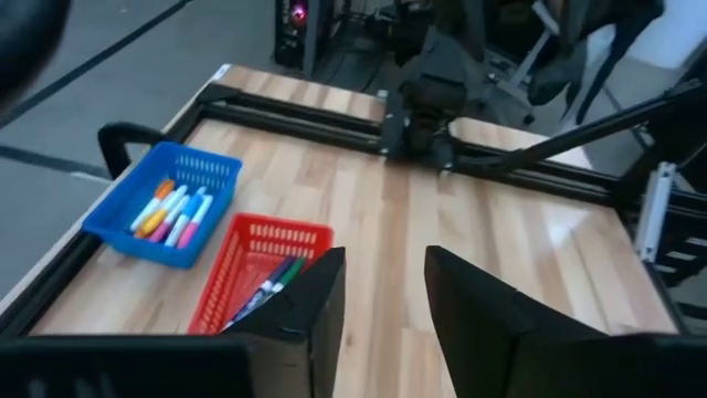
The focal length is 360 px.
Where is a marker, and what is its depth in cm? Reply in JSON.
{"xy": [192, 227], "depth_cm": 42.3}
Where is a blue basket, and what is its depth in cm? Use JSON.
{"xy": [197, 167], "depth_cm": 47.3}
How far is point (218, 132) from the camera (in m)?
0.58
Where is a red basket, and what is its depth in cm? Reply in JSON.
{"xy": [263, 238], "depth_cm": 42.0}
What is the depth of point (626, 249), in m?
0.55
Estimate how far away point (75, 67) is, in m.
2.12
